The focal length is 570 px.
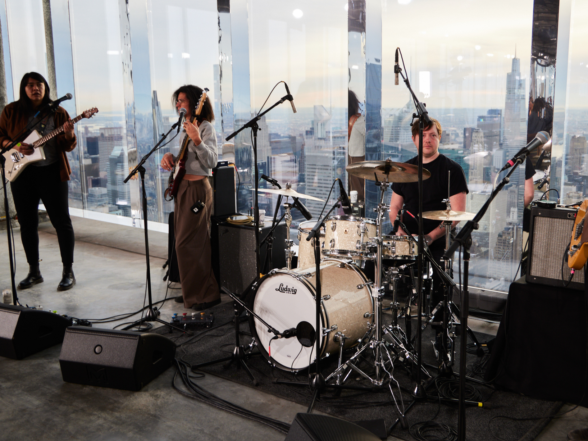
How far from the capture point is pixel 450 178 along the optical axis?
3.81 metres

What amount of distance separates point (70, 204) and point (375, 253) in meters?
5.91

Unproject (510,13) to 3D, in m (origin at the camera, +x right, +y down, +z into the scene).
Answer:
(1.55, -1.48, 4.04)

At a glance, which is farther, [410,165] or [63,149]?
[63,149]

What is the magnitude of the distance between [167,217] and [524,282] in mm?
4617

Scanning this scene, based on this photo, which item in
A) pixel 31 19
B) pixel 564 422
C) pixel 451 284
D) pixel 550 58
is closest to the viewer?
pixel 451 284

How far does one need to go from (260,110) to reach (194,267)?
64.3 inches

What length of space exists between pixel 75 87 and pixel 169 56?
191cm

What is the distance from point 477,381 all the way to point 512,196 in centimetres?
159

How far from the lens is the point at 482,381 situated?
3.29 metres

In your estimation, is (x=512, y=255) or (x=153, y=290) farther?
(x=153, y=290)

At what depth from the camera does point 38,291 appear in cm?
518

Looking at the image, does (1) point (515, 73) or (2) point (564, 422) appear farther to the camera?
(1) point (515, 73)

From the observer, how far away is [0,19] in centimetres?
782

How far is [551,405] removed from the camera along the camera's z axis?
3.01 m

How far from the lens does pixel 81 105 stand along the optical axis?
735 cm

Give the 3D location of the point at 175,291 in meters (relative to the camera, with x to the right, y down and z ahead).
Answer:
(-1.08, 0.65, 5.22)

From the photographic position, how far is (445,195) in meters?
3.85

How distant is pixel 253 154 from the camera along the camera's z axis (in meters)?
5.69

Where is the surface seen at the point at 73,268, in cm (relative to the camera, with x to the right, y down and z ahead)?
(-232, 51, 604)

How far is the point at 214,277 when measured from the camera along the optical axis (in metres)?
4.92

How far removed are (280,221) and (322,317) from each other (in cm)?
132

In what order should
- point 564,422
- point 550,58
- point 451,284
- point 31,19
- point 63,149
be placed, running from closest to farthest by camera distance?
point 451,284 < point 564,422 < point 550,58 < point 63,149 < point 31,19
